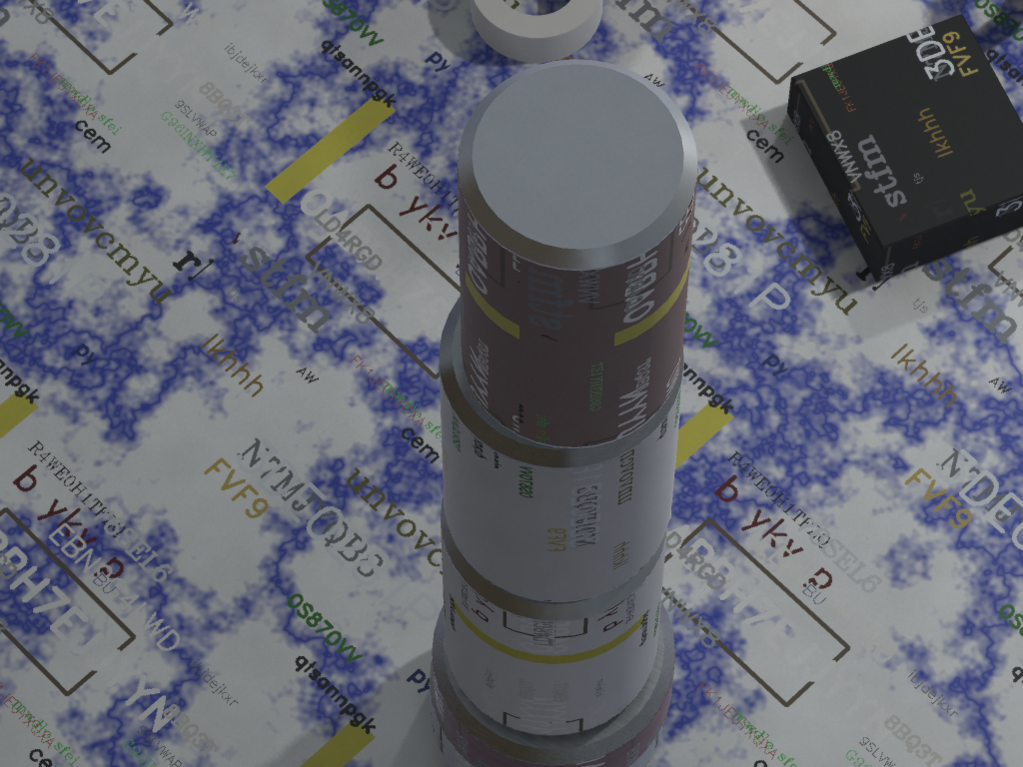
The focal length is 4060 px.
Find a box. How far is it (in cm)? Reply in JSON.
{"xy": [914, 146], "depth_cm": 155.4}
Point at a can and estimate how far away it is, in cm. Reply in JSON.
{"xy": [574, 251], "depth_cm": 109.9}
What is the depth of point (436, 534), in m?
1.513
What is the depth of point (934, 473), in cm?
152.4
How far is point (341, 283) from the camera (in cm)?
155.9
